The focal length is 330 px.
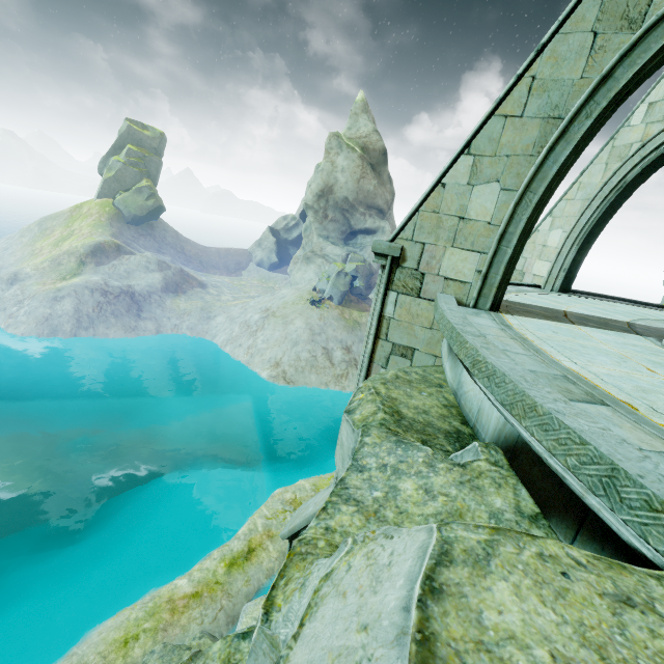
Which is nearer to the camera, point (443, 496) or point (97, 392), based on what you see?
point (443, 496)

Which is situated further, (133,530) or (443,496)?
(133,530)

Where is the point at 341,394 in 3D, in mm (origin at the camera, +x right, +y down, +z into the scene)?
(984, 6269, 33156)

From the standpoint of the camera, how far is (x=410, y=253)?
4988 mm

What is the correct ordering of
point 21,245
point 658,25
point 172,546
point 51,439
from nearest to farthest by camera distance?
point 658,25 → point 172,546 → point 51,439 → point 21,245

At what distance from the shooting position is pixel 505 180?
4.29 metres

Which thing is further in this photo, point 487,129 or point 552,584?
point 487,129

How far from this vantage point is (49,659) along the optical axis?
1191 cm

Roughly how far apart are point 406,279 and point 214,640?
575 inches

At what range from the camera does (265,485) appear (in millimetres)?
21391

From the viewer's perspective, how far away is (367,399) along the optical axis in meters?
3.45

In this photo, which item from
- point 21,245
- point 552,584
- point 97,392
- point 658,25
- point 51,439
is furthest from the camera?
point 21,245

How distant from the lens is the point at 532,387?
203cm

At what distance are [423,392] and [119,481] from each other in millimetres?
28565

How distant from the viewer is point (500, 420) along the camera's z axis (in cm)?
257

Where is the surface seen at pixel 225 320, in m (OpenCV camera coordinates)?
(-13.09, -1.47, 40.88)

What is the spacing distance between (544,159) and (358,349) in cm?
3323

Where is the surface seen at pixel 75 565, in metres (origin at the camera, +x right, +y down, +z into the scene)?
(-12.28, 11.19, 15.88)

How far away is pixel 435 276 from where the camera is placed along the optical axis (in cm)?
492

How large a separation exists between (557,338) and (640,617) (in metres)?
3.36

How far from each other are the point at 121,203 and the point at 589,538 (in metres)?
68.2

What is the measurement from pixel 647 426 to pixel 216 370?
1461 inches

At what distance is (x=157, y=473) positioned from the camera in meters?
25.6
